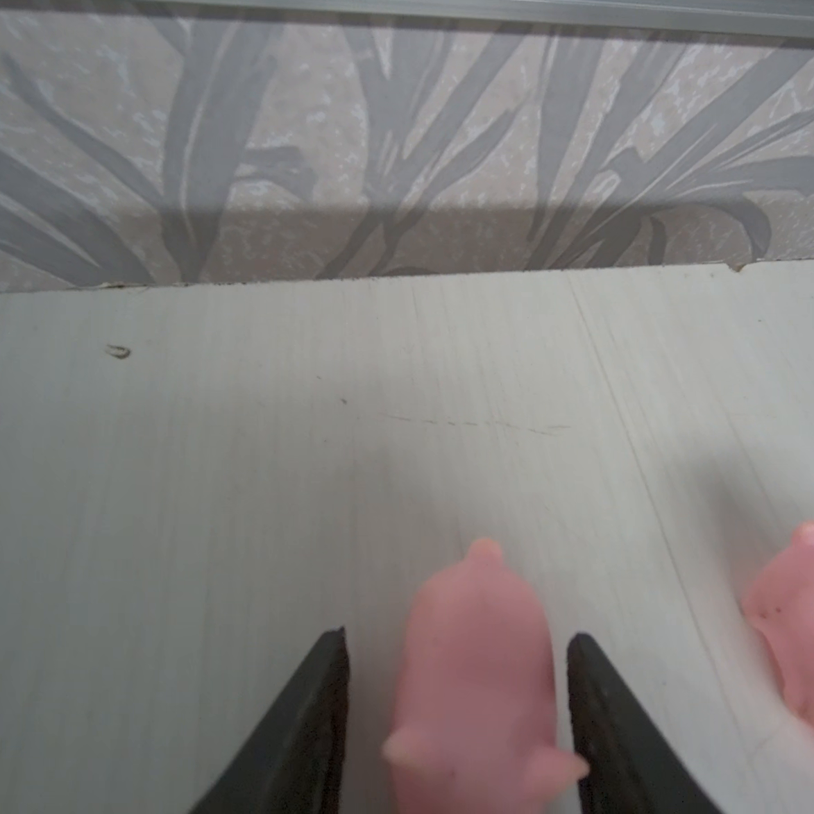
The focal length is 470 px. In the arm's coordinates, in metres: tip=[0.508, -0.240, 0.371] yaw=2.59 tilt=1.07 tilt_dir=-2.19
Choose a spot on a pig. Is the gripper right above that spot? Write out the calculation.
Pig: pixel (477, 674)
Going straight down, the gripper lands at: (459, 665)
Offset right in the picture ~ 0.002 m
Offset up in the picture ~ -0.003 m
Picture right, in the arm's axes = (cos(yaw), sin(yaw)) = (cos(2.59), sin(2.59)) = (-0.852, 0.524)
Picture up, in the arm's axes = (-sin(yaw), cos(yaw)) = (-0.524, -0.852)
Move = offset right * picture right + offset up * picture up = 0.002 * (-0.852, 0.524) + (-0.003) * (-0.524, -0.852) = (0.000, 0.004) m
New position = tip + move = (0.508, -0.240) + (0.000, 0.004) = (0.508, -0.236) m
Distance to move = sqrt(0.000**2 + 0.004**2) = 0.004 m
Lined up (within 0.02 m)? 0.004 < 0.02, so yes
